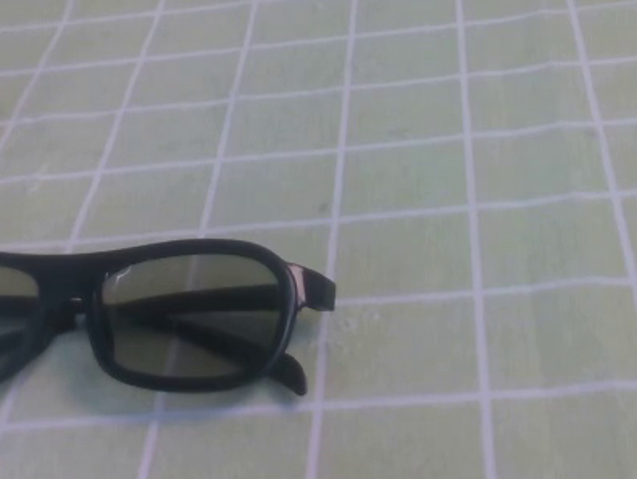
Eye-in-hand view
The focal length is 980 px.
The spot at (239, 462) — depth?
11.2 in

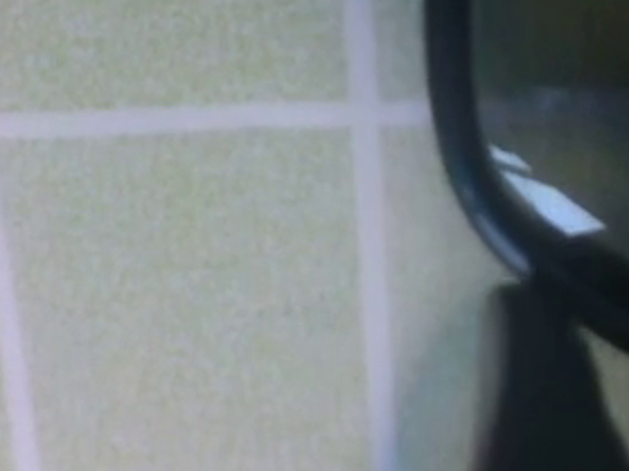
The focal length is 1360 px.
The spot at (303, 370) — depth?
6.1 in

